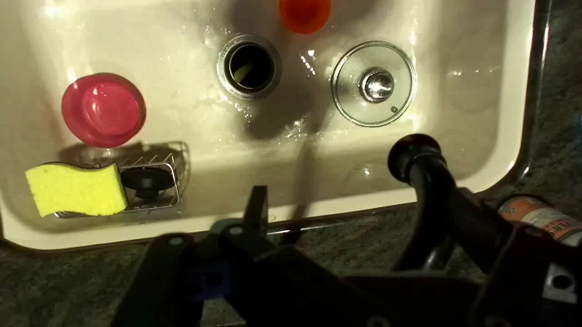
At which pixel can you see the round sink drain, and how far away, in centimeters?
(223, 68), 59.1 centimeters

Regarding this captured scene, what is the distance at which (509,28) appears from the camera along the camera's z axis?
462 millimetres

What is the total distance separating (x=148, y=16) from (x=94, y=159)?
269mm

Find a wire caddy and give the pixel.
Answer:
(176, 176)

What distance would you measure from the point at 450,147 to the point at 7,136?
67.9 cm

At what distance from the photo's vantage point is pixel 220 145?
0.629 m

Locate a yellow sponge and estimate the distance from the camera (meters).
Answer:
(77, 188), 0.462 meters

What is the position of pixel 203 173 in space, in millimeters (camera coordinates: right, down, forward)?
(-167, 15, 626)

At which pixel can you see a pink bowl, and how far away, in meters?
[104, 109], 0.586 meters

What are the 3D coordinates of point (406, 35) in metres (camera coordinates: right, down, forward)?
(0.200, -0.230, 0.588)

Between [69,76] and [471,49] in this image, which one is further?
[69,76]

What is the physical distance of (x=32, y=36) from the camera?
1.715 feet

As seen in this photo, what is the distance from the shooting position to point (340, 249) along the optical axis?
22.78 inches

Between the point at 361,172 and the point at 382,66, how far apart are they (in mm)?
197

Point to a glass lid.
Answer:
(375, 84)

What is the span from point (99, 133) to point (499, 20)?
664 mm

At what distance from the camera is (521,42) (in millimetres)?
461

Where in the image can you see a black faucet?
[418,163]

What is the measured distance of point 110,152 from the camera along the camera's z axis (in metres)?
0.607

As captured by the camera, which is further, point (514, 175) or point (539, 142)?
point (539, 142)

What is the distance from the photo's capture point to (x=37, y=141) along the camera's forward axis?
517 mm

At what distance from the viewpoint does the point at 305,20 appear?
19.69 inches

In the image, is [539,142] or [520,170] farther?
[539,142]
